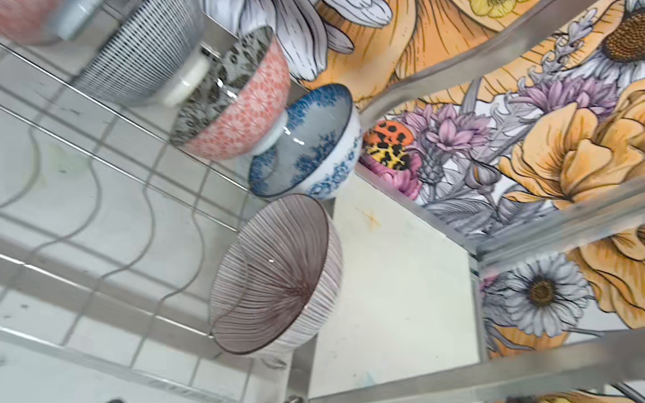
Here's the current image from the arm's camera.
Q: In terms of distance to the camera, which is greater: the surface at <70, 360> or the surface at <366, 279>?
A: surface at <366, 279>
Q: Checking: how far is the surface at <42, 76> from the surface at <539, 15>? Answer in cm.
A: 33.5
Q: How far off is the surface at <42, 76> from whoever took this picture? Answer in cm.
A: 26.2
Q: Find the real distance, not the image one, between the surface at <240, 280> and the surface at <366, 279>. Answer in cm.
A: 18.4
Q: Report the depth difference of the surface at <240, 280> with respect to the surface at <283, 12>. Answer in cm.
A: -10.5
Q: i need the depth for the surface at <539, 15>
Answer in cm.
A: 24.0
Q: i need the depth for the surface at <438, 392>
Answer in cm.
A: 17.9
